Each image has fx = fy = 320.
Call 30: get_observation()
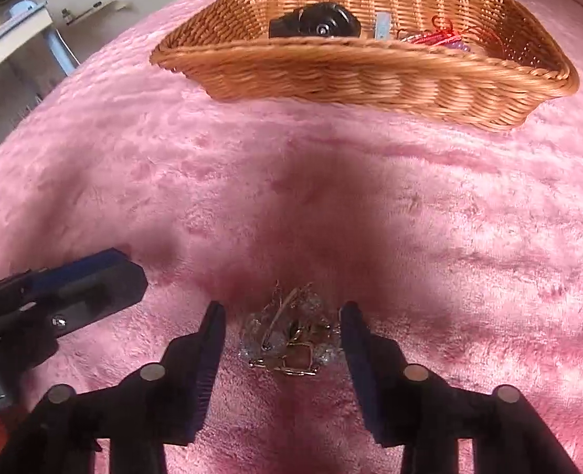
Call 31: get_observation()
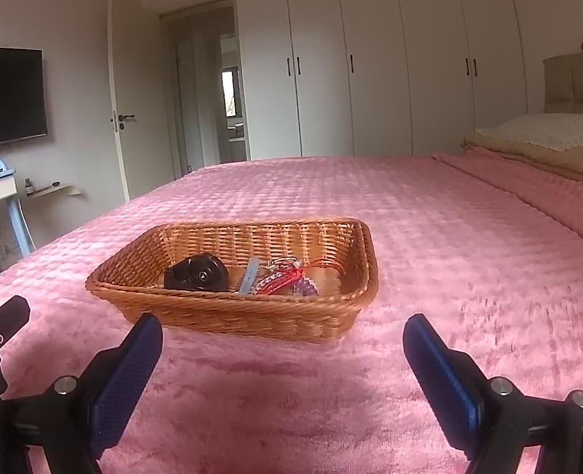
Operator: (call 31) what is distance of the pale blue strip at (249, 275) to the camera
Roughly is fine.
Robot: 14 in
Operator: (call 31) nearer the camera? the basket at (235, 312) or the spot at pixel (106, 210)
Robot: the basket at (235, 312)
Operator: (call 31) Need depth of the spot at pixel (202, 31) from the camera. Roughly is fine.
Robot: 130 in
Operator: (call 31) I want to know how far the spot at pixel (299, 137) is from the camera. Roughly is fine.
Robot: 84 in
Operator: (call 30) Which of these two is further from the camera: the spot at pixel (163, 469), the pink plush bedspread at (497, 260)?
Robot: the pink plush bedspread at (497, 260)
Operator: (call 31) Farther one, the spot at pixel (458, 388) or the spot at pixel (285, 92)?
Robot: the spot at pixel (285, 92)
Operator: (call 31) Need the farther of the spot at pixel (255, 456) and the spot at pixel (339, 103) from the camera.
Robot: the spot at pixel (339, 103)
